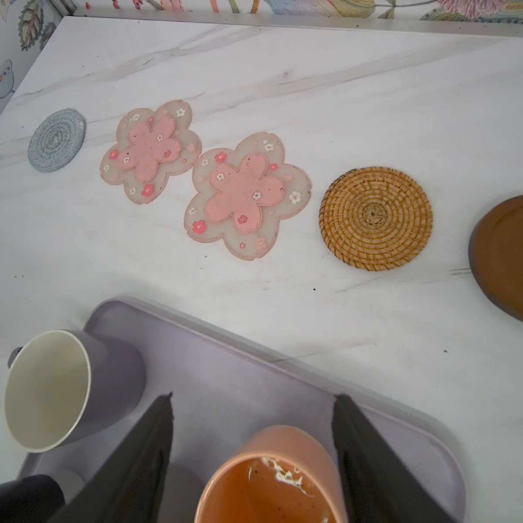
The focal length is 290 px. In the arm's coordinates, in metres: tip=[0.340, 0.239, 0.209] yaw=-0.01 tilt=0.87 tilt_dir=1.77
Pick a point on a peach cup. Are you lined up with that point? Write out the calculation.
Peach cup: pixel (273, 475)
Where the gripper would land if lowered vertically: (305, 391)
Gap right in the image: about -0.030 m
Gap up in the image: about -0.061 m
Image right, in the arm's axes = (cos(yaw), sin(yaw)) = (cos(-0.01), sin(-0.01)) = (1.000, -0.010)
Image up, in the arm's axes = (-sin(yaw), cos(yaw)) = (0.010, 1.000)
Move = gap right * image right + gap up * image up = -0.030 * (1.000, -0.010) + (-0.061) * (0.010, 1.000) = (-0.031, -0.061) m
New position = tip + move = (0.340, 0.239) + (-0.031, -0.061) = (0.309, 0.178) m
Length of the move = sqrt((-0.031)^2 + (-0.061)^2) = 0.068 m
Lined up (within 0.02 m)? 0.068 >= 0.02, so no
